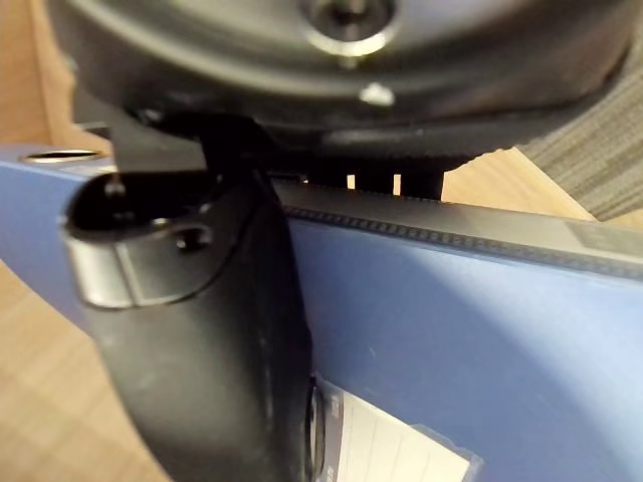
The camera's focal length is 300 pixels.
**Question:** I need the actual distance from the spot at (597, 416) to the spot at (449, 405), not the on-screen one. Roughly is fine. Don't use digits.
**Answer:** Three centimetres

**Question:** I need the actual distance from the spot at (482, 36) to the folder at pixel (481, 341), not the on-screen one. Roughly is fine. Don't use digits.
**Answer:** Six centimetres

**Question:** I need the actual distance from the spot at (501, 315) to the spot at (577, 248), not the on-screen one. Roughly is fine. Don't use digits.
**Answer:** Two centimetres

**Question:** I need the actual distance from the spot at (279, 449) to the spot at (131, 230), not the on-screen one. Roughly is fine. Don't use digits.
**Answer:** Five centimetres

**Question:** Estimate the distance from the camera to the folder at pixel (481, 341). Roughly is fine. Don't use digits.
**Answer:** Seven centimetres

